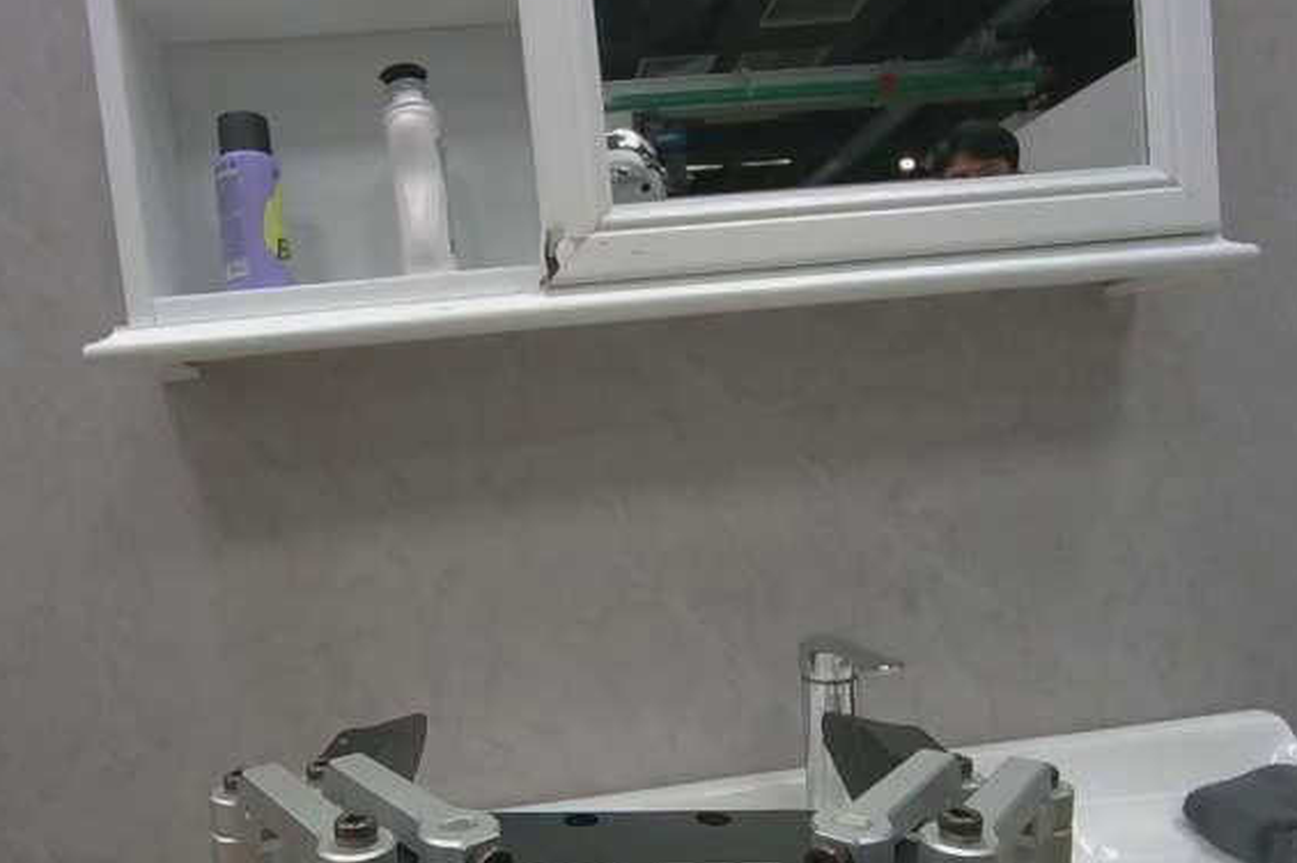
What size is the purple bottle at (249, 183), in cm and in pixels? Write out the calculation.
Real size: about 11.5 cm
Opposite edges: (243, 114), (259, 287)
Size in pixels = sqrt((259 - 243)^2 + (287 - 114)^2) = 174 px
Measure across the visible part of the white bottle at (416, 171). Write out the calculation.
Real size: about 14.1 cm
Opposite edges: (405, 66), (428, 271)
Size in pixels = sqrt((428 - 405)^2 + (271 - 66)^2) = 206 px
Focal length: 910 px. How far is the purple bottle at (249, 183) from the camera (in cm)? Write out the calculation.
Distance = focal length * real size / size in pixels = 910 * 11.5 / 174 = 60.1 cm
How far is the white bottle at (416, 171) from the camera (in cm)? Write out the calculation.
Distance = focal length * real size / size in pixels = 910 * 14.1 / 206 = 62.3 cm
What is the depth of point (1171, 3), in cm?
61.2
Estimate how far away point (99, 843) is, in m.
0.703
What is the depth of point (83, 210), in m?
0.671
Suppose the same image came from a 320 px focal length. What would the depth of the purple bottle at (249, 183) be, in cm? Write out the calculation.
Distance = focal length * real size / size in pixels = 320 * 11.5 / 174 = 21.1 cm
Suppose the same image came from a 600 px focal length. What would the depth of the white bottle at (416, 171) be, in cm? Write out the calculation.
Distance = focal length * real size / size in pixels = 600 * 14.1 / 206 = 41.1 cm
